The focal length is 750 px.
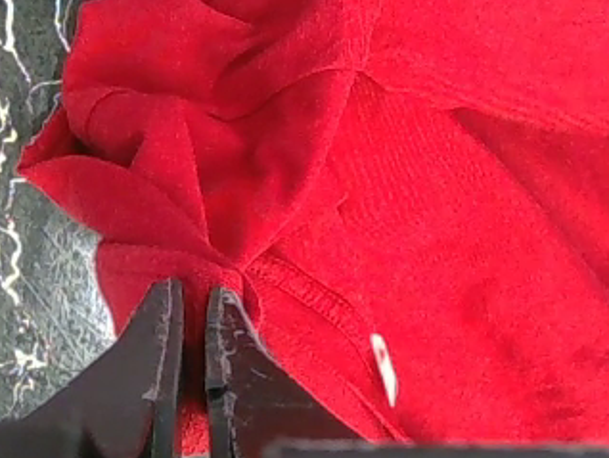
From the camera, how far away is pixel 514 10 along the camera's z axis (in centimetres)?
31.7

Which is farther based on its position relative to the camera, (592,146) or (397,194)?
(592,146)

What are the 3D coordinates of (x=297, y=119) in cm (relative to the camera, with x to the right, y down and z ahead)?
(-0.3, -3.5, 23.8)

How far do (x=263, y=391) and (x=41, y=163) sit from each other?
16.1 centimetres

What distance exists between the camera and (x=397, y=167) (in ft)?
1.026

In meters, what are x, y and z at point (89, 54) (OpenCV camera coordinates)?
(-0.076, -0.061, 0.254)

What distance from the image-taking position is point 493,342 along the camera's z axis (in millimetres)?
347

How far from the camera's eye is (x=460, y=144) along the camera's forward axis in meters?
0.317

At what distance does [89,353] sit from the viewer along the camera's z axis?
29.4cm

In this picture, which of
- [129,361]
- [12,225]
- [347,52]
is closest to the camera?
[129,361]

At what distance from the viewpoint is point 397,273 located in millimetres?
328

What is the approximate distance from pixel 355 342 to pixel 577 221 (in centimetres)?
12.0

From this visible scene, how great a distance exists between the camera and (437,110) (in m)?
0.312

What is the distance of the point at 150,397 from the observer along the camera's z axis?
8.8 cm

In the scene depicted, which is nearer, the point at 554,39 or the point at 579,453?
the point at 579,453

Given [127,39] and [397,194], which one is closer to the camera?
[127,39]

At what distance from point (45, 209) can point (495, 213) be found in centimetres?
18.6

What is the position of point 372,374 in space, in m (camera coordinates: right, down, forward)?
(0.029, 0.063, 0.332)

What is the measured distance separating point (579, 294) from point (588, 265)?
0.052 ft

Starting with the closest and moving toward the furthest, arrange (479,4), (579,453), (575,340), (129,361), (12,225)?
(579,453) → (129,361) → (12,225) → (479,4) → (575,340)

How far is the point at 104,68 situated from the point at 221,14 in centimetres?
4.5

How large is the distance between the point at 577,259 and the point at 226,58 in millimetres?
186

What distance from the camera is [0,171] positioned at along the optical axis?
0.266m
